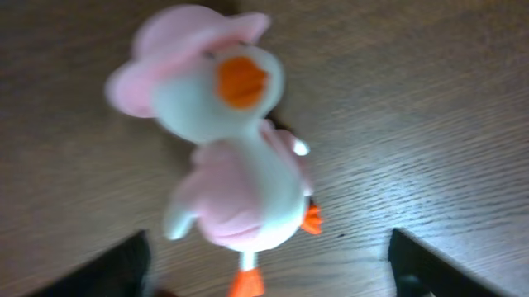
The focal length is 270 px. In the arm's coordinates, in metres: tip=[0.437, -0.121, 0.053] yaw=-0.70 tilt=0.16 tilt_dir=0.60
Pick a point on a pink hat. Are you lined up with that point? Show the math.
Pink hat: at (186, 28)
Spot straight below the gripper: (260, 229)
Error right in the image ≈ -0.025 m
Error up in the image ≈ 0.073 m
Image right, in the arm's axes = (cos(yaw), sin(yaw)) = (cos(-0.70), sin(-0.70)) = (0.765, -0.644)
Image up, in the arm's axes = (-sin(yaw), cos(yaw)) = (0.644, 0.765)
Move = error right × image right + error up × image up = -0.025 × (0.765, -0.644) + 0.073 × (0.644, 0.765) = (0.028, 0.072) m
Target = tip + move = (0.437, -0.121) + (0.028, 0.072) = (0.465, -0.049) m
Length of the move = √(0.028² + 0.072²) = 0.077 m
Lined up (within 0.02 m)? 0.077 ≥ 0.02, so no
